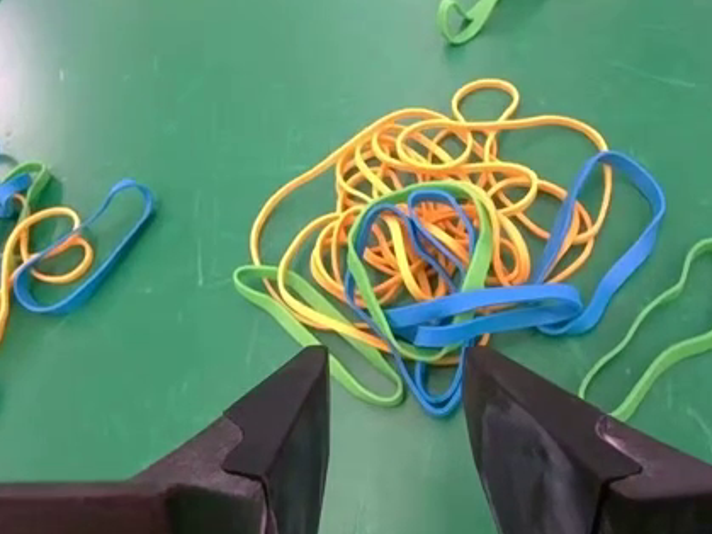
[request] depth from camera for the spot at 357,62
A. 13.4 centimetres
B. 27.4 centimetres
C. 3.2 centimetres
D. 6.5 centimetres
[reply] B. 27.4 centimetres
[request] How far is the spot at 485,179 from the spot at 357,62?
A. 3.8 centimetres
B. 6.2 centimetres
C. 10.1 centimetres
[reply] C. 10.1 centimetres
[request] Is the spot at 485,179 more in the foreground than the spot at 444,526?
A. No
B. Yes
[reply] A. No
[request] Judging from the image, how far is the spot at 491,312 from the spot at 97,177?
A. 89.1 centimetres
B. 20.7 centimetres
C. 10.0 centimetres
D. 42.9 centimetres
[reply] B. 20.7 centimetres
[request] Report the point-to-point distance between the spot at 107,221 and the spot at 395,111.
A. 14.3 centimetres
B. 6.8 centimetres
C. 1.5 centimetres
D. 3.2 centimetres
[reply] A. 14.3 centimetres
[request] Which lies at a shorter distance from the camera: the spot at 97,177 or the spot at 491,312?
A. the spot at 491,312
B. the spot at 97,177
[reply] A. the spot at 491,312
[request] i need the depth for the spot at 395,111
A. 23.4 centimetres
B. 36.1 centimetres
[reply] A. 23.4 centimetres
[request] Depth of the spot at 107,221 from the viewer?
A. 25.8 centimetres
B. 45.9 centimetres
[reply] A. 25.8 centimetres
